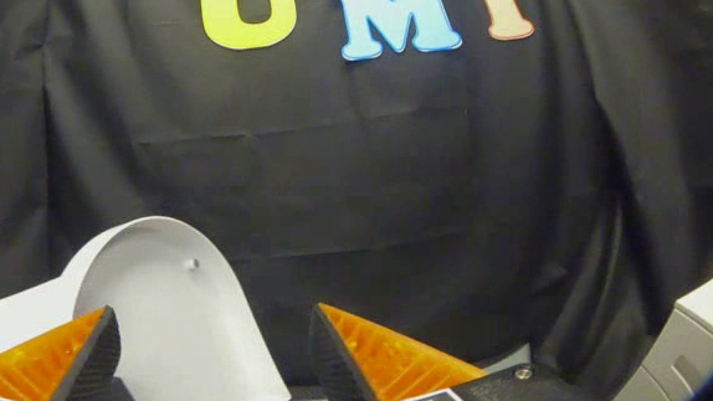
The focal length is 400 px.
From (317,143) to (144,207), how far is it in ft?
1.809

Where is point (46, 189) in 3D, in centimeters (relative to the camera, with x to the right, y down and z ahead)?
(-93.1, -0.2, 96.0)

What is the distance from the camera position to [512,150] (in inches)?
46.39

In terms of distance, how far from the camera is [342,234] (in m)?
1.162

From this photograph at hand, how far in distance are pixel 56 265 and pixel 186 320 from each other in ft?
2.938

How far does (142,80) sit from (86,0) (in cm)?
37.5

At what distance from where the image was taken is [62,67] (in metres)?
0.911

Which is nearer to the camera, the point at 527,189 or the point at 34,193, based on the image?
the point at 34,193

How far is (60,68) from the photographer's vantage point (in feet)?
2.983

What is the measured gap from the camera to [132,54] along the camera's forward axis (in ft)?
3.170

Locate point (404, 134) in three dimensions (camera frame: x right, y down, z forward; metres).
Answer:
(0.141, -0.207, 1.133)

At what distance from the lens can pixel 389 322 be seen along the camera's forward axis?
1.233 meters

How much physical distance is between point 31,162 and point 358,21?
1105 mm

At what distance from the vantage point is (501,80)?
44.79 inches

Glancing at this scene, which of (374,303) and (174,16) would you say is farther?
(374,303)

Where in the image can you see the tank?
[0,332]

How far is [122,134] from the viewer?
0.987 metres
